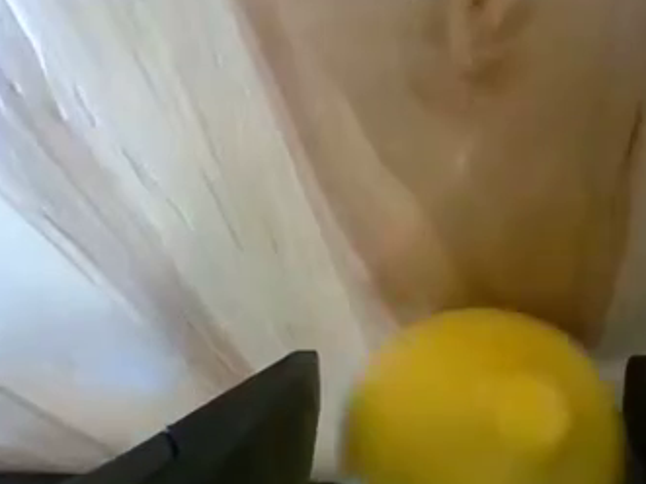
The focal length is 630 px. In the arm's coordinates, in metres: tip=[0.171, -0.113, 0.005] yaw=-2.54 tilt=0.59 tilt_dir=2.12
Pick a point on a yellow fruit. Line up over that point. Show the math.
Yellow fruit: pixel (483, 440)
Going straight down, the gripper lands at: (474, 347)
Gap right in the picture ≈ -0.001 m
Gap up in the picture ≈ 0.024 m (as if seen from straight overhead; perspective puts the point's pixel below the landing spot)
Picture right, in the arm's axes = (cos(yaw), sin(yaw)) = (cos(-2.54), sin(-2.54)) = (-0.824, -0.566)
Picture up, in the arm's axes = (-sin(yaw), cos(yaw)) = (0.566, -0.824)
Move = gap right × picture right + gap up × picture up = -0.001 × (-0.824, -0.566) + 0.024 × (0.566, -0.824) = (0.014, -0.019) m
Target = tip + move = (0.171, -0.113) + (0.014, -0.019) = (0.185, -0.132) m
Length of the move = √(0.014² + (-0.019)²) = 0.024 m
Already lined up (within 0.02 m)? 0.024 ≥ 0.02, so no
